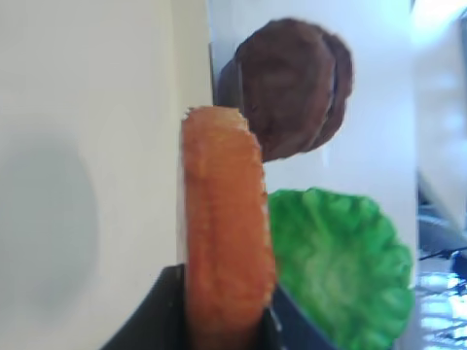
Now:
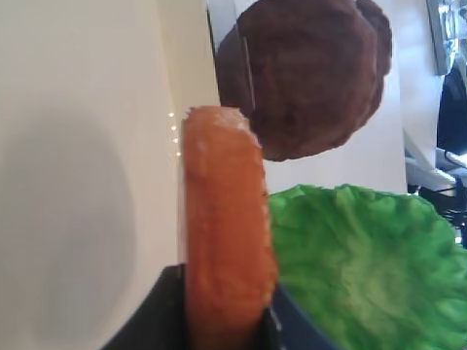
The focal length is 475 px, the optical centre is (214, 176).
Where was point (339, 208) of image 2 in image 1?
[305, 207]
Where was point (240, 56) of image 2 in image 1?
[235, 77]
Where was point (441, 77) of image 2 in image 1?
out of view
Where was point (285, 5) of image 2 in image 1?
[269, 39]
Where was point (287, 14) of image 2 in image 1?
[270, 45]
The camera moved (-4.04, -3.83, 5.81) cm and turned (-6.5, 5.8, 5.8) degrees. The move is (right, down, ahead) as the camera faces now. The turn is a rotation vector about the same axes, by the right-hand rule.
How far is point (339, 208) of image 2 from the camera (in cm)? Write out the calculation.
Same point in image 1: (305, 207)
Lens distortion: small
With the camera's turn undone = (305, 207) rotated by (6.5, -5.8, -5.8) degrees = (256, 146)
Disparity in x = 256 - 339 = -83 px
Pixels from centre = 256 - 214 = 42 px
Depth = (focal length × move right - pixels from centre × move ahead) / disparity = (475 × (-4.04) - 42 × 5.81) / (-83) = (-1919 - 244.02) / (-83) = -2163.02 / (-83) = 26.1 cm
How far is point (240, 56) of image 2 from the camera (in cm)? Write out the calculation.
Same point in image 1: (235, 77)
Lens distortion: small
With the camera's turn undone = (235, 77) rotated by (6.5, -5.8, -5.8) degrees = (174, 20)
Disparity in x = 174 - 240 = -66 px
Pixels from centre = 174 - 214 = -40 px
Depth = (focal length × move right - pixels from centre × move ahead) / disparity = (475 × (-4.04) - (-40) × 5.81) / (-66) = (-1919 - (-232.4)) / (-66) = -1686.6 / (-66) = 25.6 cm
